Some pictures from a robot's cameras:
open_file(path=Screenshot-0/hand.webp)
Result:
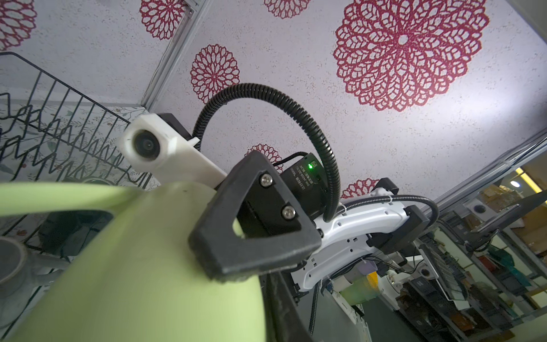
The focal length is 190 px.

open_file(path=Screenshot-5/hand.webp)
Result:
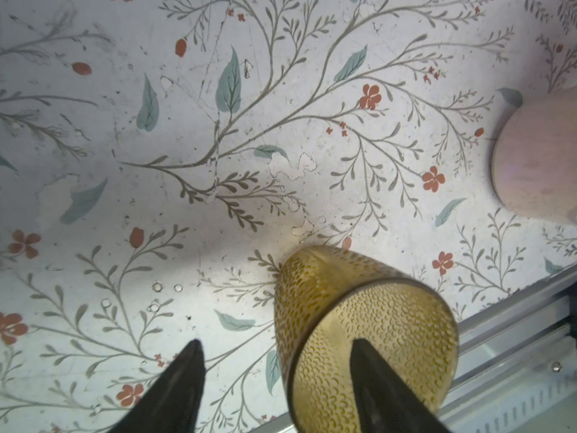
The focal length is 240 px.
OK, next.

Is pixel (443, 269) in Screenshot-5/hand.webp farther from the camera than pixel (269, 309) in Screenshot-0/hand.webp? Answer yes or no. Yes.
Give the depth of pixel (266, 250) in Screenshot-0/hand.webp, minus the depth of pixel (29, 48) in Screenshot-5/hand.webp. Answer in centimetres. -3.9
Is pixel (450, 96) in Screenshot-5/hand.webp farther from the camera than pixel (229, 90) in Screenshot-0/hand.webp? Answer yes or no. Yes.
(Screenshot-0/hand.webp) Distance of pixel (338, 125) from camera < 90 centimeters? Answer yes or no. Yes.
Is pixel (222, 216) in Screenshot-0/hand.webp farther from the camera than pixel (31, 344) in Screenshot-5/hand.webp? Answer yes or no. No.
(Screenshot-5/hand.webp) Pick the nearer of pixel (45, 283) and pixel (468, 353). pixel (45, 283)
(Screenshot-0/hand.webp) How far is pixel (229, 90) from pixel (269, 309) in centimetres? 12.8
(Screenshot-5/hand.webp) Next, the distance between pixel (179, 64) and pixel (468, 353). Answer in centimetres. 30.0
